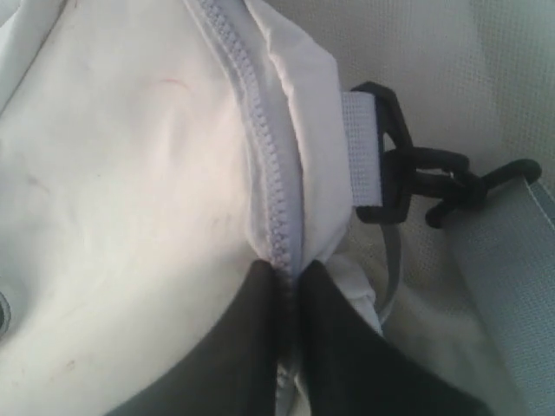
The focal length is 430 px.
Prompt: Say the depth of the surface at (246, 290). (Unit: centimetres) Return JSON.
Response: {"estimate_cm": 10.0}

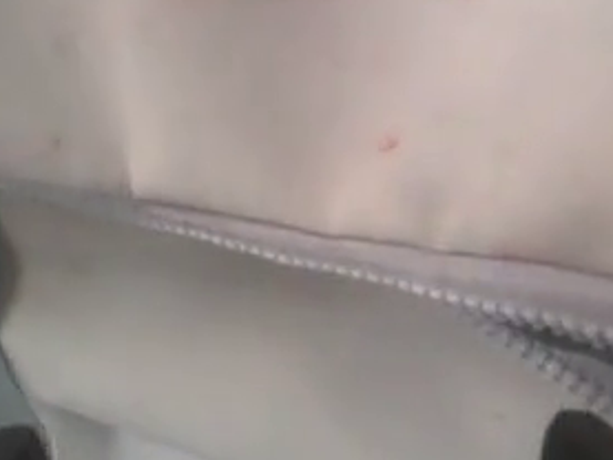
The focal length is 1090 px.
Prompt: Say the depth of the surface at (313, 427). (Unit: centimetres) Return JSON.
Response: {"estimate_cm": 23.9}

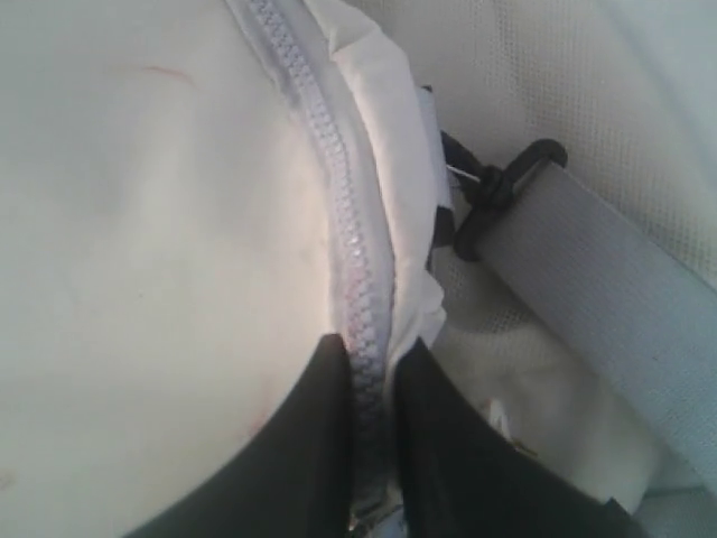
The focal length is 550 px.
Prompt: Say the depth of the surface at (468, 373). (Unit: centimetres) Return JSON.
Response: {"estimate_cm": 19.2}

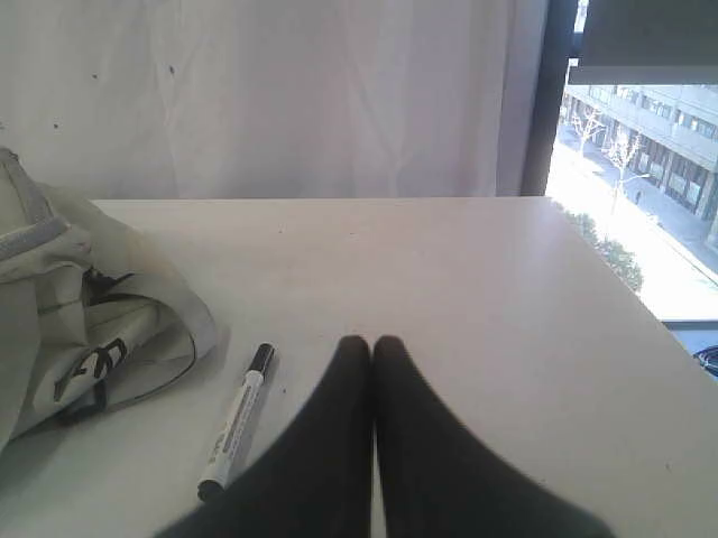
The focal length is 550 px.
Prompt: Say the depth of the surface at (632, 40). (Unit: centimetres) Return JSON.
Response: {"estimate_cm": 96.2}

